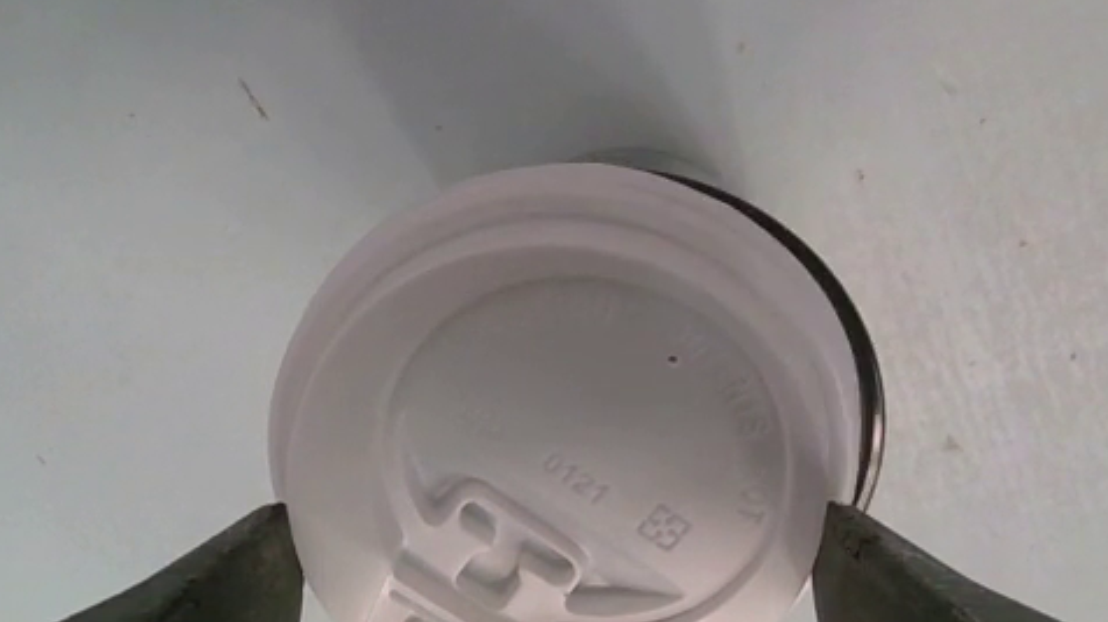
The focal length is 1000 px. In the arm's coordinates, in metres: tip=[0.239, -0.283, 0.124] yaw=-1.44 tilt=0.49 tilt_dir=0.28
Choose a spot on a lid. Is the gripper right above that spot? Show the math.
Lid: at (573, 418)
Going straight down, the gripper lands at: (558, 528)
Error right in the image ≈ 0.003 m
Error up in the image ≈ 0.019 m
Image right, in the arm's axes = (cos(yaw), sin(yaw)) = (cos(-1.44), sin(-1.44)) = (0.130, -0.991)
Image up, in the arm's axes = (-sin(yaw), cos(yaw)) = (0.991, 0.130)
Move = error right × image right + error up × image up = 0.003 × (0.130, -0.991) + 0.019 × (0.991, 0.130) = (0.019, -0.001) m
Goal = tip + move = (0.239, -0.283) + (0.019, -0.001) = (0.258, -0.284) m
Distance to move = √(0.019² + (-0.001)²) = 0.019 m
Lined up (within 0.02 m)? 0.019 < 0.02, so yes
